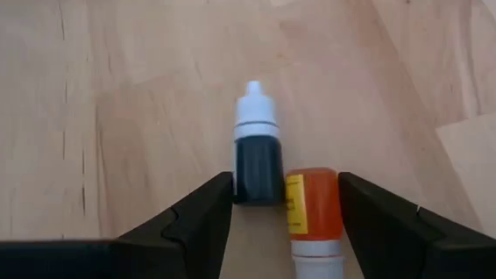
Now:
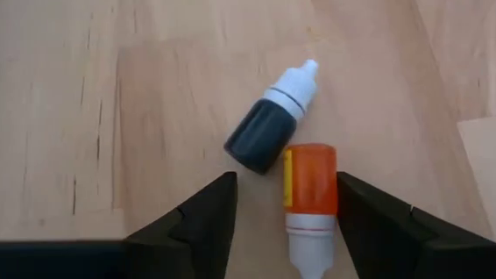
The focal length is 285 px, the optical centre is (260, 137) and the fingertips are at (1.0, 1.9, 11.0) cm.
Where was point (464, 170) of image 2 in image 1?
[450, 177]
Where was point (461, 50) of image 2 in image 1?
[430, 58]
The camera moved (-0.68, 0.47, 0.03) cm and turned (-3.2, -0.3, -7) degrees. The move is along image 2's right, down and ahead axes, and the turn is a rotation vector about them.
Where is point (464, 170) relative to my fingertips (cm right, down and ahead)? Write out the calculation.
Same point in image 1: (450, 177)
Lens distortion: small
With the camera's turn undone = (450, 177) rotated by (3.2, 0.3, 7) degrees = (445, 184)
Shift in x = 445 - 464 = -19 px
Pixels from centre = 445 - 260 = 185 px
Depth = (focal length * move right - pixels from centre * move ahead) / shift = (285 * (-0.68) - 185 * 0.03) / (-19) = (-193.8 - 5.55) / (-19) = -199.35 / (-19) = 10.5 cm
Right of the camera = (x - centre x) * depth / focal length = (464 - 260) * 10.5 / 285 = 7.5 cm
Down from the camera = (y - centre y) * depth / focal length = (170 - 137) * 10.5 / 285 = 1.2 cm
From the fingertips = (right, down, depth) - fingertips = (7.5, 1.2, 10.5) - (1.0, 1.9, 11.0) = (6.5, -0.7, -0.5) cm
Would closing now pinch that exact spot? no
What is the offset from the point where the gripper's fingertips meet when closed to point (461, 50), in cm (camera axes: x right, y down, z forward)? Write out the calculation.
Same point in image 1: (430, 58)
Lens distortion: small
With the camera's turn undone = (430, 58) rotated by (3.2, 0.3, 7) degrees = (444, 62)
Shift in x = 444 - 461 = -17 px
Pixels from centre = 444 - 260 = 184 px
Depth = (focal length * move right - pixels from centre * move ahead) / shift = (285 * (-0.68) - 184 * 0.03) / (-17) = (-193.8 - 5.52) / (-17) = -199.32 / (-17) = 11.7 cm
Right of the camera = (x - centre x) * depth / focal length = (461 - 260) * 11.7 / 285 = 8.3 cm
Down from the camera = (y - centre y) * depth / focal length = (50 - 137) * 11.7 / 285 = -3.6 cm
From the fingertips = (right, down, depth) - fingertips = (8.3, -3.6, 11.7) - (1.0, 1.9, 11.0) = (7.3, -5.5, 0.7) cm
Would closing now pinch that exact spot? no
